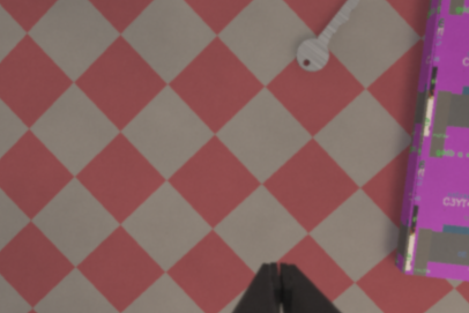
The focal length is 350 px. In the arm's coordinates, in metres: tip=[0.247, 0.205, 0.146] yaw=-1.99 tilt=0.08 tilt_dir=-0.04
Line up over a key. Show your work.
Key: at (319, 45)
Spot straight below the gripper: (269, 200)
Gap right in the image: about 0.026 m
Gap up in the image: about 0.092 m
Image right, in the arm's axes = (cos(yaw), sin(yaw)) = (cos(-1.99), sin(-1.99)) = (-0.407, -0.913)
Image up, in the arm's axes = (-sin(yaw), cos(yaw)) = (0.913, -0.407)
Move = gap right * image right + gap up * image up = 0.026 * (-0.407, -0.913) + 0.092 * (0.913, -0.407) = (0.073, -0.061) m
New position = tip + move = (0.247, 0.205) + (0.073, -0.061) = (0.320, 0.144) m
Length of the move = sqrt(0.073^2 + (-0.061)^2) = 0.095 m
Lined up to begin with (within 0.02 m)? 0.095 >= 0.02, so no
